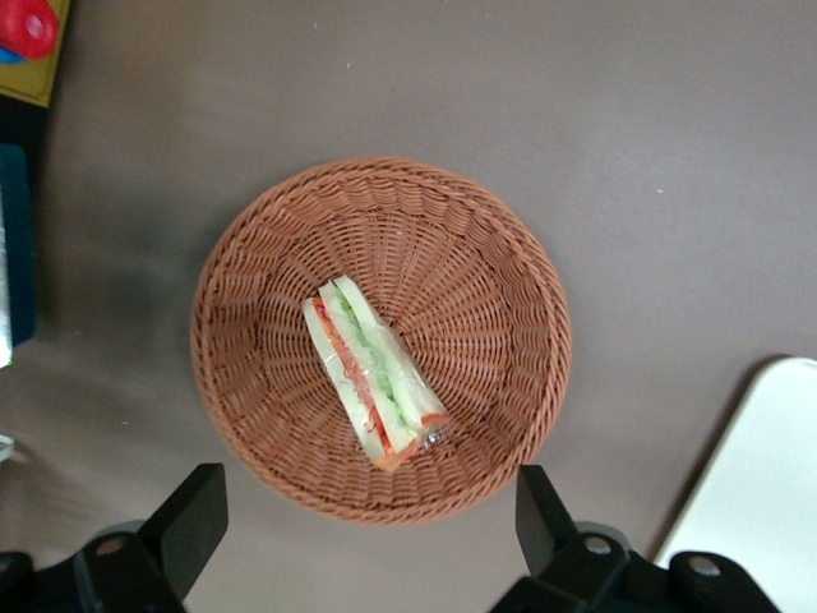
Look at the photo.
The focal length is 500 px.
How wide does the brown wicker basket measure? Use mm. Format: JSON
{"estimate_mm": 289}
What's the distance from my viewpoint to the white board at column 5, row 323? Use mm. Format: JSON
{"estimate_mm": 341}
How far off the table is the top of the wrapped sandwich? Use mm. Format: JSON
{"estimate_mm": 129}
